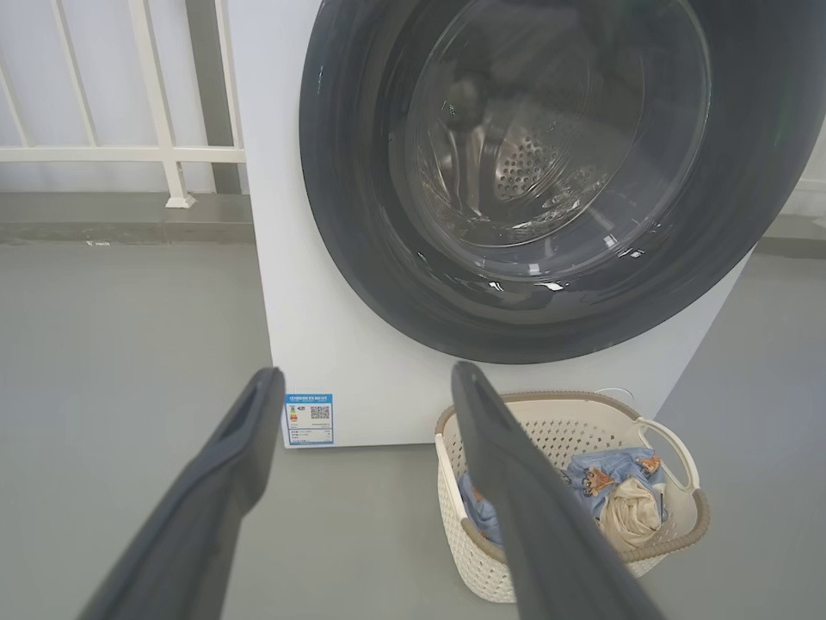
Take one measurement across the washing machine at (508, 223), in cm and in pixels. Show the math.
Actual size ≈ 52.4 cm
Endpoints: (254, 223), (769, 223)
Size in pixels = 769 - 254 = 515 px
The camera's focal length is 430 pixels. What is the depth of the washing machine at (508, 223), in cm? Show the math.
Distance = focal length · actual size / size in pixels = 430 · 52.4 / 515 = 43.8 cm
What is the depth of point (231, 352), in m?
0.81
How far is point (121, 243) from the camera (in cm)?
118.6
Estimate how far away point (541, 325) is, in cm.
48.7
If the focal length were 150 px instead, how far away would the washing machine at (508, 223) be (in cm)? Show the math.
Distance = focal length · actual size / size in pixels = 150 · 52.4 / 515 = 15.3 cm
